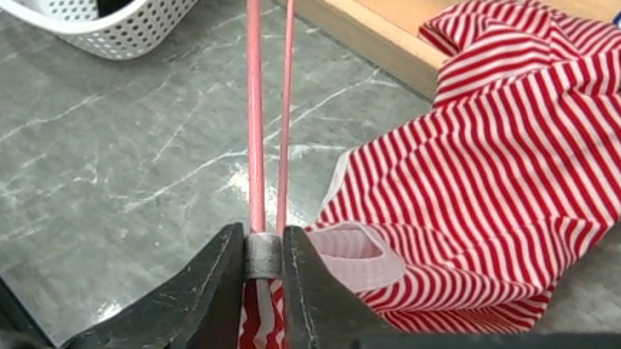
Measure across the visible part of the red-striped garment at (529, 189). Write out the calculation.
Physical span ≈ 15.6 cm
Opposite edges: (411, 121), (604, 233)
Span in pixels = √((604 − 411)² + (233 − 121)²) = 223 px
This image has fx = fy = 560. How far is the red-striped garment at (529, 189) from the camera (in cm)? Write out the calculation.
Distance from the camera = focal length × physical span ÷ span in pixels = 560 × 15.6 ÷ 223 = 39.2 cm
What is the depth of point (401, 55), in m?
0.482
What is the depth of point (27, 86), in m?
0.593
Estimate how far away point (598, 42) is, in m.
0.409
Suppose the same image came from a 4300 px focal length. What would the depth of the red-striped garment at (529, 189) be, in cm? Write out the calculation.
Distance from the camera = focal length × physical span ÷ span in pixels = 4300 × 15.6 ÷ 223 = 300.8 cm
